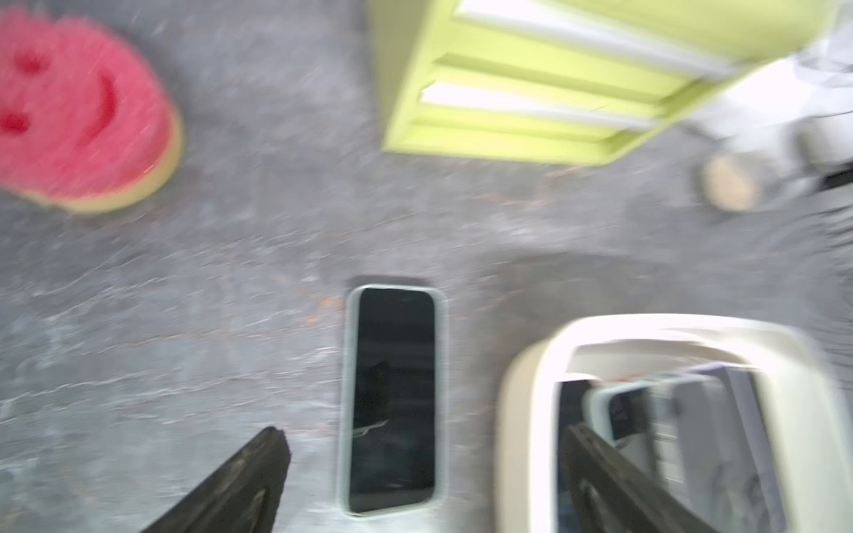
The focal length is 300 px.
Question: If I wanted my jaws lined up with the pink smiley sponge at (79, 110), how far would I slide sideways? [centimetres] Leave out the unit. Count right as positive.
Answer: -19.6

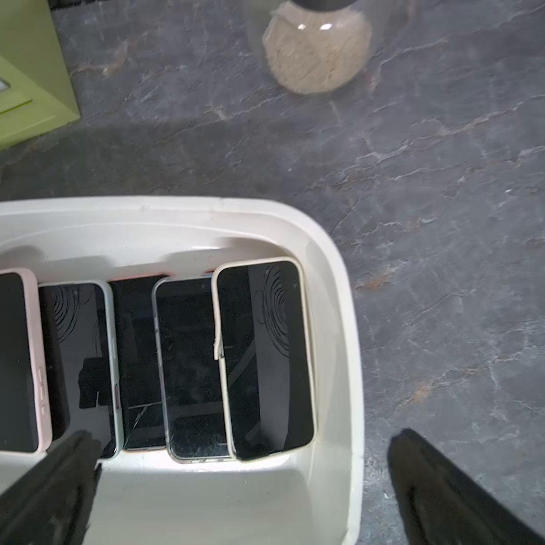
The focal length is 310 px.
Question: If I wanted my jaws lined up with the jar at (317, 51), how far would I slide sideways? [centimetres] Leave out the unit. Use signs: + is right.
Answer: +4.7

